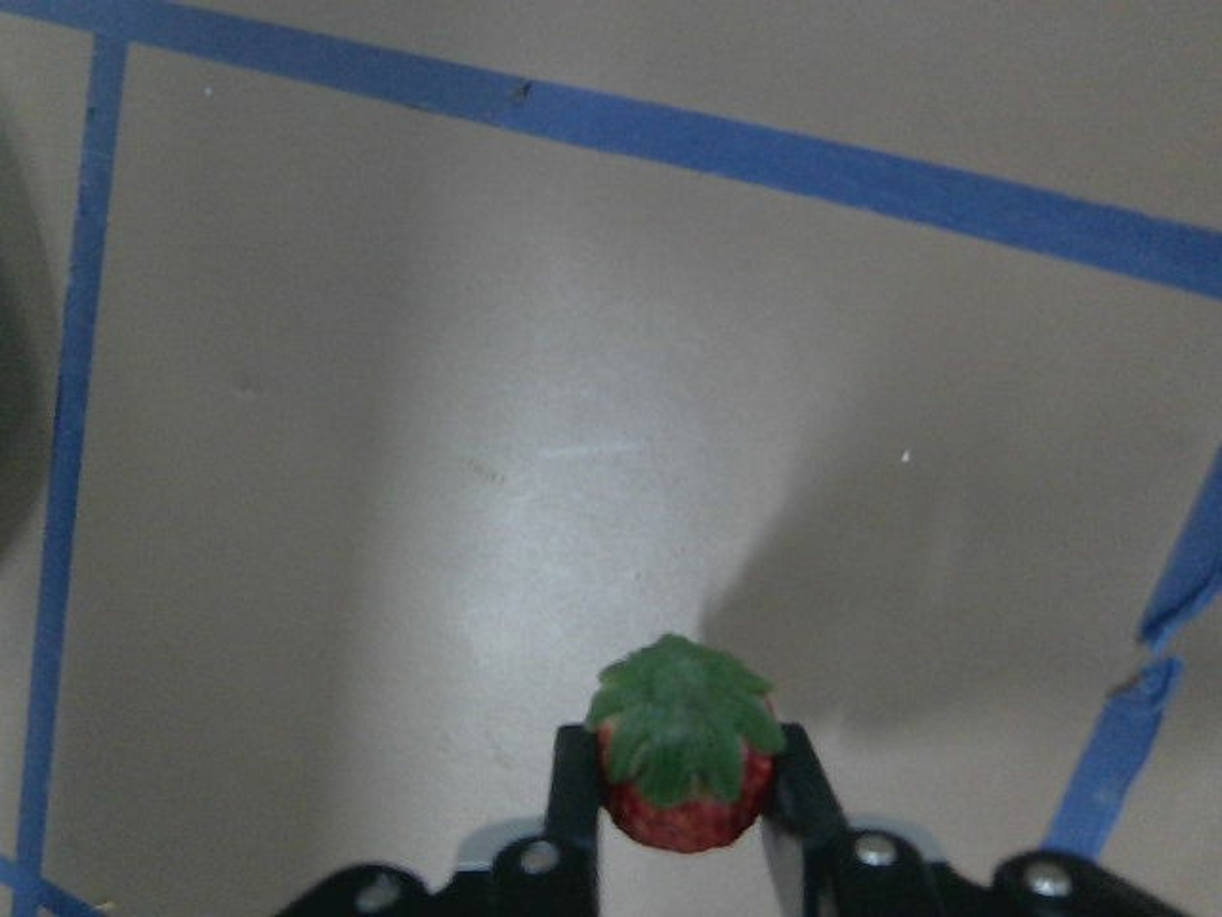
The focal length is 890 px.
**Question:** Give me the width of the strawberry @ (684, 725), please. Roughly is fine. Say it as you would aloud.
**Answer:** Thirty millimetres

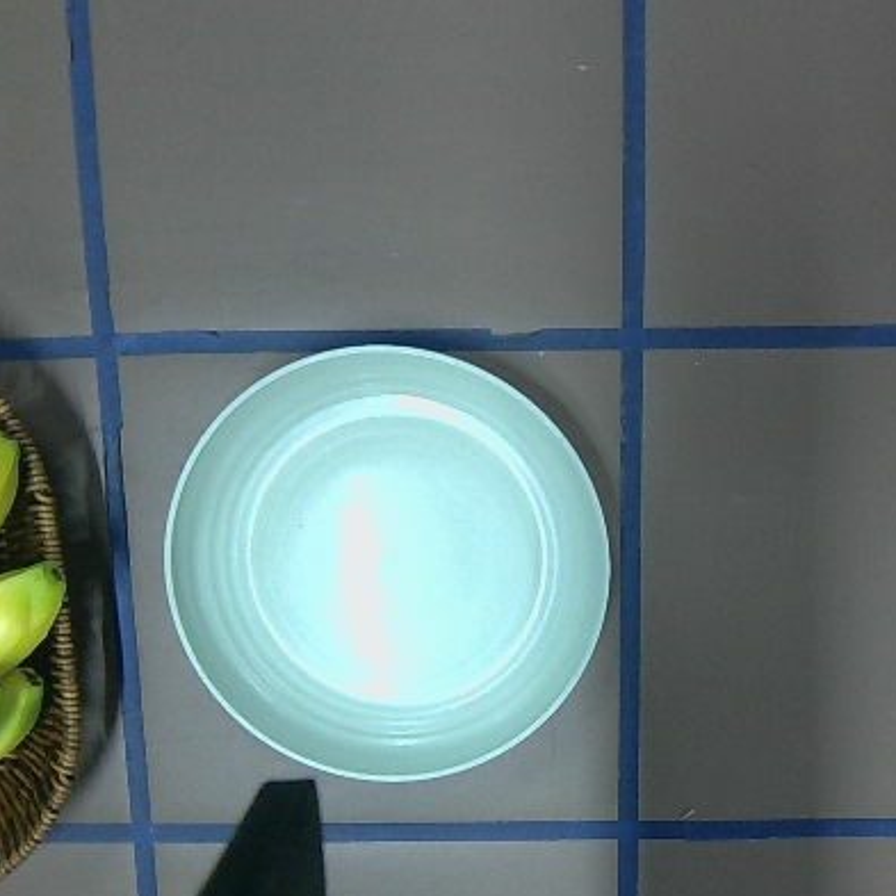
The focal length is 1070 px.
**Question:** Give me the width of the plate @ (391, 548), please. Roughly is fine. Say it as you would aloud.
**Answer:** One hundred ninety-nine millimetres

